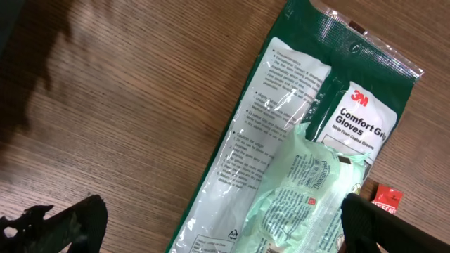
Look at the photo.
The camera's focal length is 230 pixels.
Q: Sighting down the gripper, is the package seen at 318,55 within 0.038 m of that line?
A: no
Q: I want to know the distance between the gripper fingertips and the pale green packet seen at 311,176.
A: 80 mm
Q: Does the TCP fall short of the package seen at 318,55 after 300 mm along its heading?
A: no
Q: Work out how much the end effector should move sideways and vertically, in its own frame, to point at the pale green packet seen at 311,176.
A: 58 mm to the right / 24 mm down
